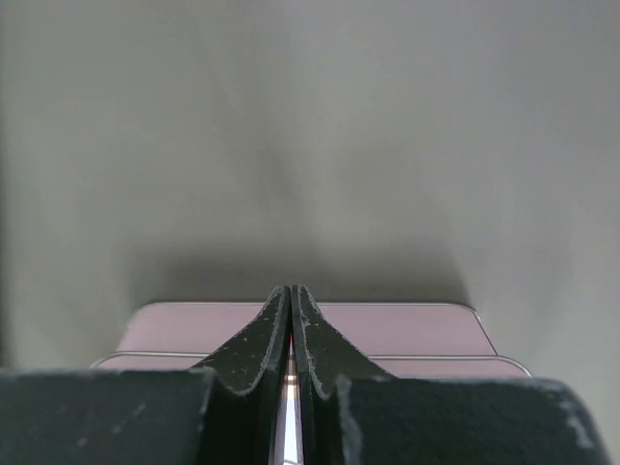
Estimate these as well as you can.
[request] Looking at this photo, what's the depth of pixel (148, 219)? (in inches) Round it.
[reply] Approximately 7 in.
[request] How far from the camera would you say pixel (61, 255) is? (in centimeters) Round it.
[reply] Looks like 19 cm.
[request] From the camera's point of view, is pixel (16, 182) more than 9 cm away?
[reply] Yep
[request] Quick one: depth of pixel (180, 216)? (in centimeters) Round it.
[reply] Estimated at 18 cm.
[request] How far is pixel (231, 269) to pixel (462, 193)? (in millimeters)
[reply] ~109 mm
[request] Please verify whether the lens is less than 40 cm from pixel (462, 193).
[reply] Yep
